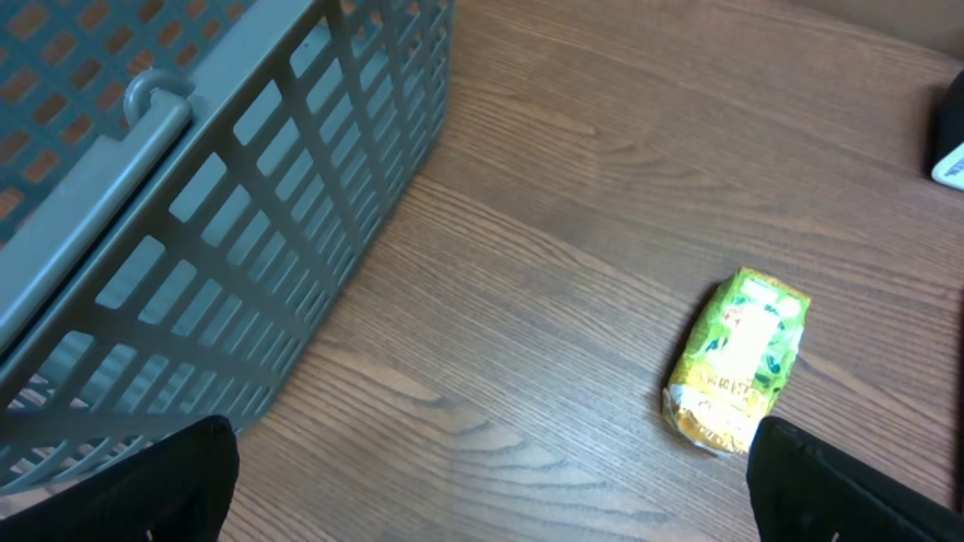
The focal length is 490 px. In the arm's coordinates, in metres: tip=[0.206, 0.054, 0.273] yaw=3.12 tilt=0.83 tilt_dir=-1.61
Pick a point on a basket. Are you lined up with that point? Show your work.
Basket: at (216, 193)
Spot straight below the gripper: (470, 459)
Gap right in the image ≈ -0.096 m
Gap up in the image ≈ 0.087 m
Image right, in the arm's axes = (cos(yaw), sin(yaw)) = (cos(3.12), sin(3.12)) = (-1.000, 0.022)
Image up, in the arm's axes = (-sin(yaw), cos(yaw)) = (-0.022, -1.000)
Move = gap right * image right + gap up * image up = -0.096 * (-1.000, 0.022) + 0.087 * (-0.022, -1.000) = (0.094, -0.089) m
Goal = tip + move = (0.206, 0.054) + (0.094, -0.089) = (0.300, -0.035) m
Distance to move = sqrt(0.094^2 + (-0.089)^2) = 0.129 m
Lined up (within 0.02 m)? 0.129 >= 0.02, so no
